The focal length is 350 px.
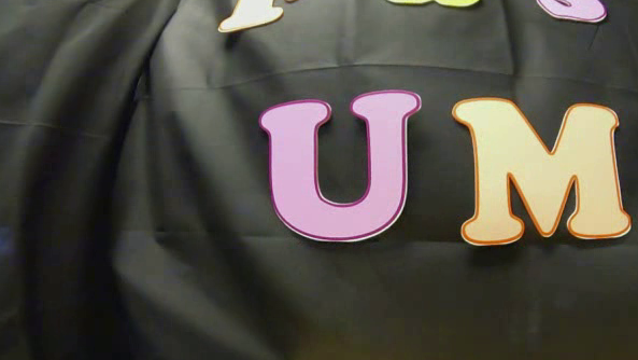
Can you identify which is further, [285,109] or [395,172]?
[285,109]

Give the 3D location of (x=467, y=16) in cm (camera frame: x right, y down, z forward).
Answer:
(30.0, -43.9, 65.0)

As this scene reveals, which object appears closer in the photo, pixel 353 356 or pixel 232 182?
pixel 353 356

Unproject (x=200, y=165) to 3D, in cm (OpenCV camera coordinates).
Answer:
(-25.8, -4.4, 72.2)

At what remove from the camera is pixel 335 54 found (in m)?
0.705

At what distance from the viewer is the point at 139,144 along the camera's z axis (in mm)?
781

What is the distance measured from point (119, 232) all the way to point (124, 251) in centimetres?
5.3

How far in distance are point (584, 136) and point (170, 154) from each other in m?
0.861

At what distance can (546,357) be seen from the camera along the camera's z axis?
1.487 feet

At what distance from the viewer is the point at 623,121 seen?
472 millimetres

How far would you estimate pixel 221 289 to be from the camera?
0.663 metres

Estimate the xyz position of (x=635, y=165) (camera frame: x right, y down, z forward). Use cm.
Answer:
(58.1, -7.2, 44.9)

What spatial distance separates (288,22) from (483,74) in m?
0.479

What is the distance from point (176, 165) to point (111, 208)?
0.215 meters

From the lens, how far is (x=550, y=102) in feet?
1.757

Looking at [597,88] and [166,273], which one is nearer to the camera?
[597,88]

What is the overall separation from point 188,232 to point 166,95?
0.403 m

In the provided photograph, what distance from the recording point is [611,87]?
1.627 feet

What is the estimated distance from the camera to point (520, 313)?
0.486m

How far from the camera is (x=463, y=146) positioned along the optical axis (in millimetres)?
564

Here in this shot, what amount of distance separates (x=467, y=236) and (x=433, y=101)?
0.288 m
